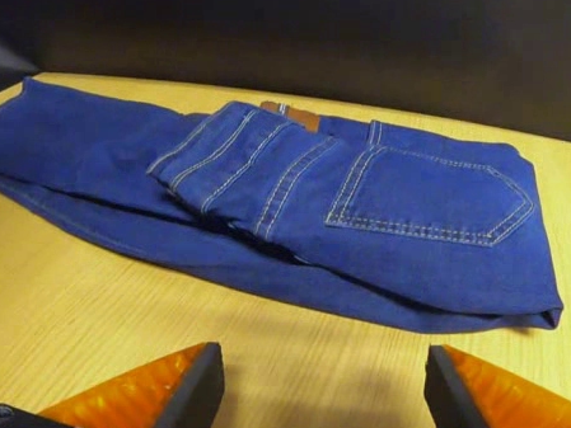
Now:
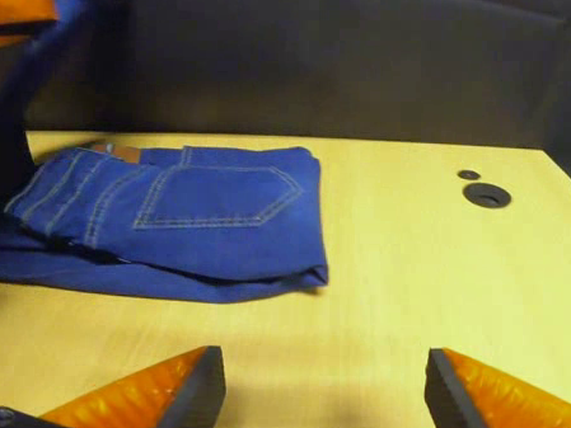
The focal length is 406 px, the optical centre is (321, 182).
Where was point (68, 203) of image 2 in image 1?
[235, 174]
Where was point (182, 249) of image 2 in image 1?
[389, 257]
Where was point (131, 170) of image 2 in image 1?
[317, 142]
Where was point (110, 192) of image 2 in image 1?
[295, 169]
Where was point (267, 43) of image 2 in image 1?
[471, 16]
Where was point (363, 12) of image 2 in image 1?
out of view
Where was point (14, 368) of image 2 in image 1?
hidden
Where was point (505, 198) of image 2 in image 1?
out of view
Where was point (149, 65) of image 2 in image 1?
[324, 22]
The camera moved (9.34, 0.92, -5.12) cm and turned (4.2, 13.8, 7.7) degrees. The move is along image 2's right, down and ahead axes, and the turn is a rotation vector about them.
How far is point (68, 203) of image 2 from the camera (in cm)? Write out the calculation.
In image 1: (235, 174)
Lens distortion: too large to triangulate
Depth ≈ 29.8 cm
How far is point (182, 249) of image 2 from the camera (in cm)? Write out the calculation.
In image 1: (389, 257)
Lens distortion: too large to triangulate
Depth ≈ 28.3 cm
